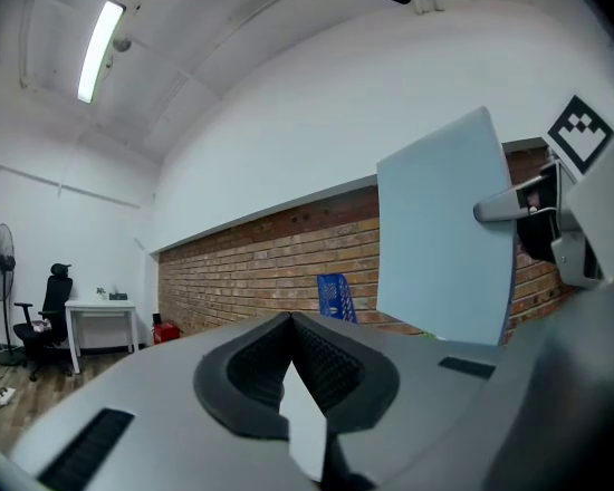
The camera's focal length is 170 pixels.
Does the gap between the lens and pixel x=216, y=107 exceed 1 meter?
yes
Next, the distance between pixel x=372, y=218 and pixel x=216, y=107.
2.109 meters
Estimate how far from the lens pixel x=223, y=166 is.
1.122 meters
Which is more close to camera, pixel x=219, y=131 or pixel x=255, y=287?
pixel x=255, y=287
Which is farther away in this picture, pixel x=372, y=218 or pixel x=227, y=142?
pixel x=227, y=142
For this image, determine the depth of pixel x=284, y=193.
0.827 meters
Between pixel x=223, y=166 and pixel x=219, y=131, what's the distance?
0.529 meters
